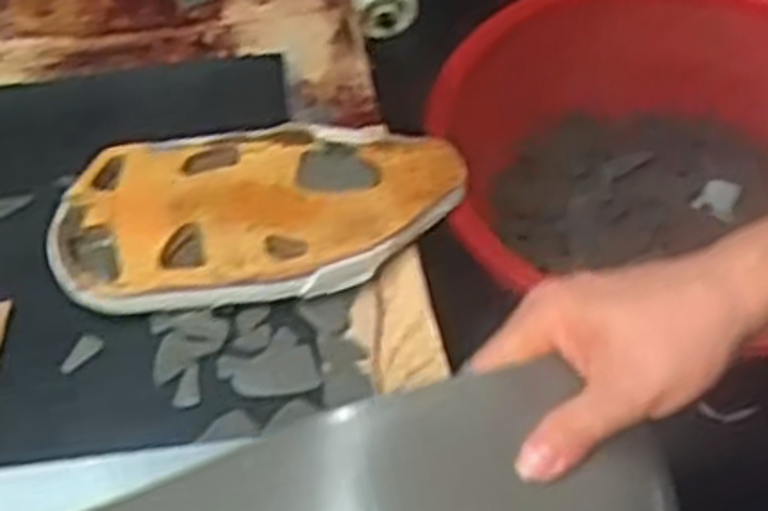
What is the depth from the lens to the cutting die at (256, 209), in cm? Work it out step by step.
Edges: (47, 235), (464, 196)
True span across the line of sight: about 22.7 cm
Apparent span = sqrt((464 - 47)^2 + (235 - 196)^2) = 419 px
Focal length: about 1190 px
Distance from the camera = focal length * true span / apparent span = 1190 * 22.7 / 419 = 64.5 cm
